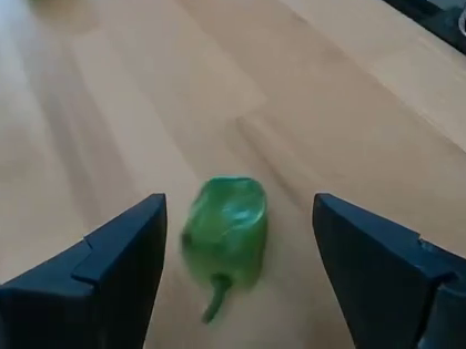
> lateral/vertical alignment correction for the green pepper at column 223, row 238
0.006 m to the left, 0.004 m down
